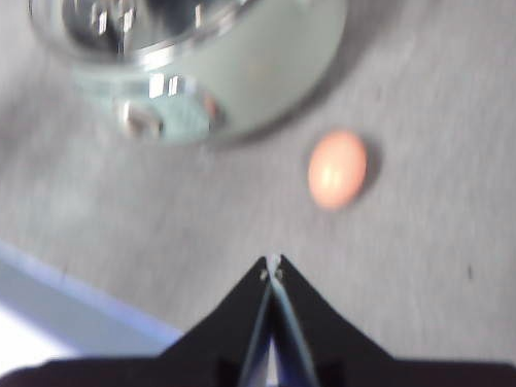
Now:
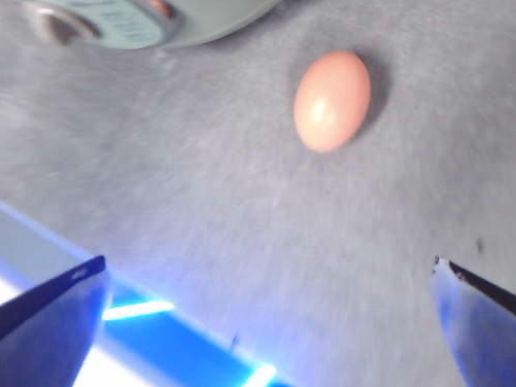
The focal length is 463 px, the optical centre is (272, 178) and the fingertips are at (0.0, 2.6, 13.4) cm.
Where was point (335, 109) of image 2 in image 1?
[340, 174]
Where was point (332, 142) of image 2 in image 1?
[339, 200]
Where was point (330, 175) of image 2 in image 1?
[340, 229]
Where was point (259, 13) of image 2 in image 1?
[279, 112]
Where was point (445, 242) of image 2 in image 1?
[439, 273]
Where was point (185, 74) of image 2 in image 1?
[223, 165]
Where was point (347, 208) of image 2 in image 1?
[356, 253]
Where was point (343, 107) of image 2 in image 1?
[346, 172]
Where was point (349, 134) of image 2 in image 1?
[352, 191]
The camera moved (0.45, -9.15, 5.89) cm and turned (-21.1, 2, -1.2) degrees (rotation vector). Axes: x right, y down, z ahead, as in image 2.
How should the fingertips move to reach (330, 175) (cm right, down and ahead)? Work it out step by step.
Same point in image 1: (340, 229)
Lens distortion: small
Corrected for the turn = (340, 229) rotated by (21.1, -2, 1.2) degrees = (326, 57)
Parallax in y = 57 - 175 = -118 px
Pixels from centre = 57 - 178 = -121 px
Depth = (focal length * move down - pixels from centre * move ahead) / parallax = (463 * (-9.15) - (-121) * 5.89) / (-118) = (-4236.45 - (-712.69)) / (-118) = -3523.76 / (-118) = 29.9 cm
Right of the camera = (x - centre x) * depth / focal length = (330 - 272) * 29.9 / 463 = 3.7 cm
Down from the camera = (y - centre y) * depth / focal length = (175 - 178) * 29.9 / 463 = -0.2 cm
From the fingertips = (right, down, depth) - fingertips = (3.7, -0.2, 29.9) - (0.0, 2.6, 13.4) = (3.7, -2.8, 16.5) cm
Between the fingers? no
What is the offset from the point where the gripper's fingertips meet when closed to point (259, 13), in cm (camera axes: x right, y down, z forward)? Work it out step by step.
Same point in image 1: (279, 112)
Lens distortion: small
Corrected for the turn = (279, 112) rotated by (21.1, -2, 1.2) degrees = (266, -81)
Parallax in y = -81 - 13 = -94 px
Pixels from centre = -81 - 178 = -259 px
Depth = (focal length * move down - pixels from centre * move ahead) / parallax = (463 * (-9.15) - (-259) * 5.89) / (-94) = (-4236.45 - (-1525.51)) / (-94) = -2710.94 / (-94) = 28.8 cm
Right of the camera = (x - centre x) * depth / focal length = (259 - 272) * 28.8 / 463 = -0.8 cm
Down from the camera = (y - centre y) * depth / focal length = (13 - 178) * 28.8 / 463 = -10.3 cm
From the fingertips = (right, down, depth) - fingertips = (-0.8, -10.3, 28.8) - (0.0, 2.6, 13.4) = (-0.8, -12.9, 15.4) cm
Between the fingers? no
